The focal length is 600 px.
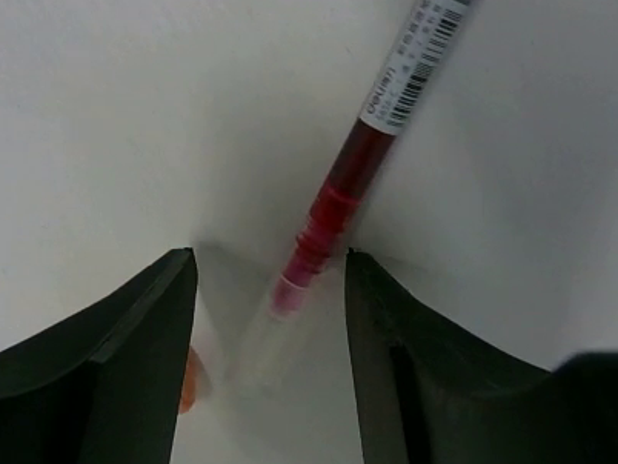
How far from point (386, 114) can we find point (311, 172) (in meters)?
0.023

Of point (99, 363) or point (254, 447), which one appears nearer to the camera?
point (99, 363)

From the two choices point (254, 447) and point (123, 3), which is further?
point (254, 447)

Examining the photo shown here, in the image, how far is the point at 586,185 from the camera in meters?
0.135

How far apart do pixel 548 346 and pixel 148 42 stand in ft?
0.403

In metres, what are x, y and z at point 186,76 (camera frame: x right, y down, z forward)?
(-0.028, -0.036, 0.135)

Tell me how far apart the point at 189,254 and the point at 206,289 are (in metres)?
0.016

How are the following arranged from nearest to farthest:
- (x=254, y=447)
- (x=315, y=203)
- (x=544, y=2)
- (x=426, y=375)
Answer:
(x=426, y=375)
(x=544, y=2)
(x=315, y=203)
(x=254, y=447)

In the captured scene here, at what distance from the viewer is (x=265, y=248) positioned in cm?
15.3

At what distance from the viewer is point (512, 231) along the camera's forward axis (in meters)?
0.142

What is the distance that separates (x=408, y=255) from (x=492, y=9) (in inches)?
2.36

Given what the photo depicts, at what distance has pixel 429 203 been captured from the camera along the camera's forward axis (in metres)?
0.142

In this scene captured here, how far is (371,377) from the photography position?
0.112m

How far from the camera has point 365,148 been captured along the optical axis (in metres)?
0.133

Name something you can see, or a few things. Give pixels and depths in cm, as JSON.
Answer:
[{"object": "red pen", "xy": [411, 77], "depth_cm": 12.7}]

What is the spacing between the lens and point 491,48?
12.4cm

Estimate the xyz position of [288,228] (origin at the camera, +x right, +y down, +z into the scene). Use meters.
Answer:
(-0.005, -0.001, 0.150)

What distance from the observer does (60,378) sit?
0.073 m
